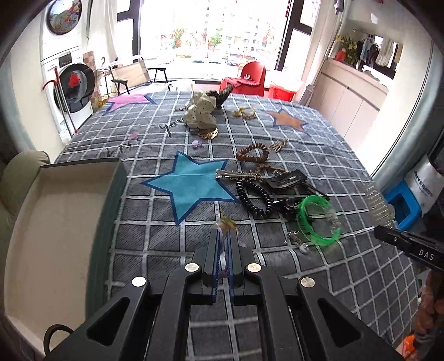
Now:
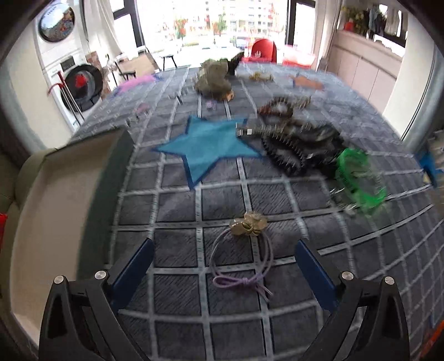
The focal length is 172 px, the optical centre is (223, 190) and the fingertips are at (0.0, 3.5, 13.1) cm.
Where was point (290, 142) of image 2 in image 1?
[261, 187]
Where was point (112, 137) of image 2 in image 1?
[109, 166]
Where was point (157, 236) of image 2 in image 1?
[149, 261]
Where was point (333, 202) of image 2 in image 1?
[290, 241]
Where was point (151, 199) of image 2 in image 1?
[143, 229]
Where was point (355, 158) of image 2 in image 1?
[316, 203]
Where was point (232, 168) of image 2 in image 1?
[210, 210]
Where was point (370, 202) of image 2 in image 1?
[323, 241]
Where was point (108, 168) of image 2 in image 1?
[108, 200]
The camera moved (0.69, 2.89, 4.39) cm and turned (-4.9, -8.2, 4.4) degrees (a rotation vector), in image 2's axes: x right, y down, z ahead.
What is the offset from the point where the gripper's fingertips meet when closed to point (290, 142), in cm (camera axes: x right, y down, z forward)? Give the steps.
Match in image 1: (261, 187)
Lens distortion: too large to triangulate
Depth by eye ≈ 19.2 cm
Right of the camera ≈ 8.0 cm
Down from the camera ≈ -5.8 cm
Offset = (right, down, depth) - fingertips = (8.0, -5.8, 19.2) - (0.0, 3.5, 13.1) = (8.0, -9.3, 6.1) cm
Is that point where the fingertips would close? no
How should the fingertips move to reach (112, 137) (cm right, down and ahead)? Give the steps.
Match in image 1: (109, 166)
Lens distortion: large, but it mostly cancels out here
Corrected for the turn = (109, 166) rotated by (4.9, 8.2, -4.4) degrees = (138, 161)
Parallax in x = 138 - 112 = 26 px
Pixels from centre = 138 - 223 = -85 px
Depth = (focal length · move right - pixels from centre · move ahead) / parallax = (172 · 0.69 - (-85) · 4.39) / 26 = (118.68 - (-373.15)) / 26 = 491.83 / 26 = 18.9 cm
Right of the camera ≈ -15.1 cm
Down from the camera ≈ -7.1 cm
Offset = (right, down, depth) - fingertips = (-15.1, -7.1, 18.9) - (0.0, 3.5, 13.1) = (-15.1, -10.6, 5.8) cm
Is that point where the fingertips would close? no
